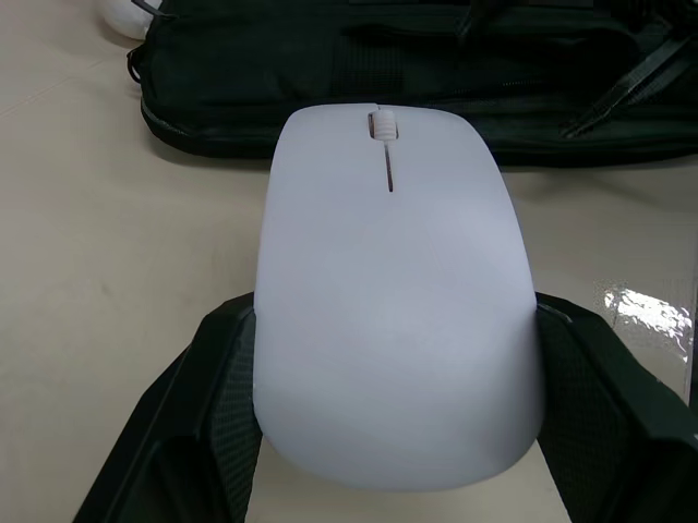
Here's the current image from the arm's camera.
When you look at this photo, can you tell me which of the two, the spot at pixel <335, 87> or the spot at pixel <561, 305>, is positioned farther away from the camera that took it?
the spot at pixel <335, 87>
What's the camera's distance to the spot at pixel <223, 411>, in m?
0.06 m
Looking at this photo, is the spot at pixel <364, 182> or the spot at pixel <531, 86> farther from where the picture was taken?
the spot at pixel <531, 86>
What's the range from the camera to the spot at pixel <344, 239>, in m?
0.09 m
